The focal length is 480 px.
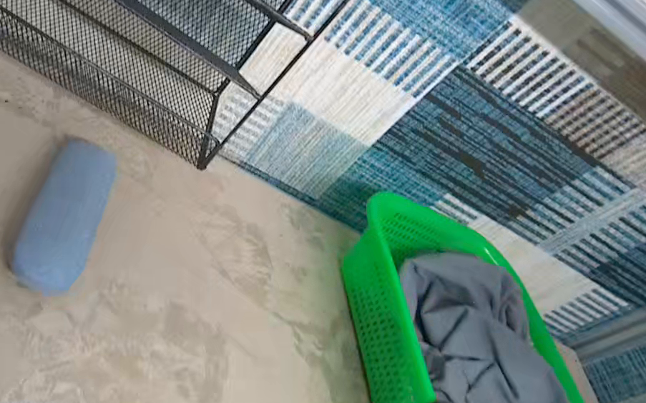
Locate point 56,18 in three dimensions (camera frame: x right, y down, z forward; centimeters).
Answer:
(-29.0, -18.8, 45.9)

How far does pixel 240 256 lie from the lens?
0.55 m

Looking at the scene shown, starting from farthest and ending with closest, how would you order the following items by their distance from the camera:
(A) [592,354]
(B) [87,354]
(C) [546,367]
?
(A) [592,354]
(C) [546,367]
(B) [87,354]

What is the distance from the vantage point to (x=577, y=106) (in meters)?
0.68

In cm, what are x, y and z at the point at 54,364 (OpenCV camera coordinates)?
(-20.9, 12.1, 34.5)

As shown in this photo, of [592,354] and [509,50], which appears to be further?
[592,354]

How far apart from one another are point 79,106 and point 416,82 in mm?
405

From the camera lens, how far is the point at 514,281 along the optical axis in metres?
0.71

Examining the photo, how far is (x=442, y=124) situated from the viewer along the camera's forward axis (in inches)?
26.53

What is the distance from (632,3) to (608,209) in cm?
37.3

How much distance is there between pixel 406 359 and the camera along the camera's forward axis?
0.52 meters

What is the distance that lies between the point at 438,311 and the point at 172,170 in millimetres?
356

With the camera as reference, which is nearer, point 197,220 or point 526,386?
point 197,220

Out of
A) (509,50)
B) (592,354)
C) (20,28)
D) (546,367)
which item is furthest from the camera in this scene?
(592,354)

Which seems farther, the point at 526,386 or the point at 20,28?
the point at 526,386

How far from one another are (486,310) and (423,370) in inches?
8.07

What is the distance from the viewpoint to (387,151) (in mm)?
696

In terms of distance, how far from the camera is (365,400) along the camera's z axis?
1.874 ft

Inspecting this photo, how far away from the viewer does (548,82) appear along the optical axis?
64.5 centimetres

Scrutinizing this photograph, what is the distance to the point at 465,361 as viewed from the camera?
2.069 feet

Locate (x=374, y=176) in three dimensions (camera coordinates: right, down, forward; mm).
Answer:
(60, -37, 723)

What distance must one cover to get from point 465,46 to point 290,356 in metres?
0.38

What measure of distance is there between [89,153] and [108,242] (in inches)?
3.38
